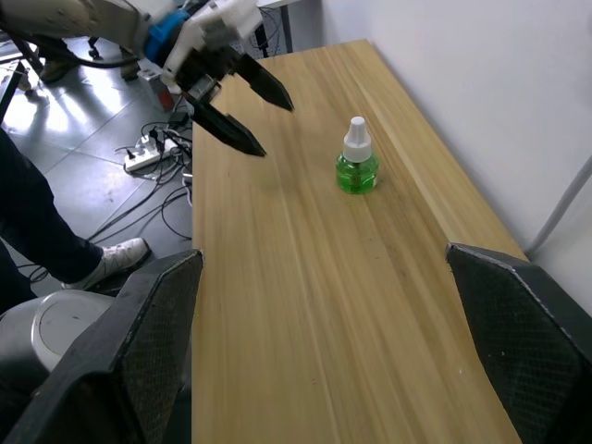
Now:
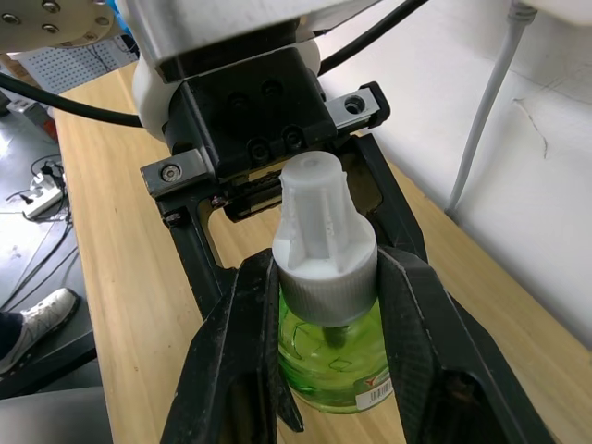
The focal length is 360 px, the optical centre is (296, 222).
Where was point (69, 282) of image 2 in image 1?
[144, 235]
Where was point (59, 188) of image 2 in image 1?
[159, 151]
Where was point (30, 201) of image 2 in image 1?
[133, 156]
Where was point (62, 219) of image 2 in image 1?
[153, 179]
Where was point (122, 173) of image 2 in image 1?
hidden
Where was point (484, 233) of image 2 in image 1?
[558, 281]
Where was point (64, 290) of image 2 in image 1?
[140, 240]
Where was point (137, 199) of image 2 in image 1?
[247, 171]
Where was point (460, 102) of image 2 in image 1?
[567, 153]
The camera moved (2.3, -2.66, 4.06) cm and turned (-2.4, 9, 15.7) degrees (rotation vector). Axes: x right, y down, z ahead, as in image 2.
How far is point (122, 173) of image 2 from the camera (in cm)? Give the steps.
Same point in image 1: hidden, so can't triangulate
Depth ≈ 38.3 cm
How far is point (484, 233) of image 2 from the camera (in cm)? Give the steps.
Same point in image 1: (558, 281)
Lens distortion: small
Corrected for the turn = (558, 281) rotated by (2.4, -9, -15.7) degrees = (483, 202)
Parallax in y = 202 - 233 = -31 px
Pixels from centre = 202 - 222 = -20 px
Depth = (focal length * move down - pixels from centre * move ahead) / parallax = (360 * (-2.66) - (-20) * 4.06) / (-31) = (-957.6 - (-81.2)) / (-31) = -876.4 / (-31) = 28.3 cm
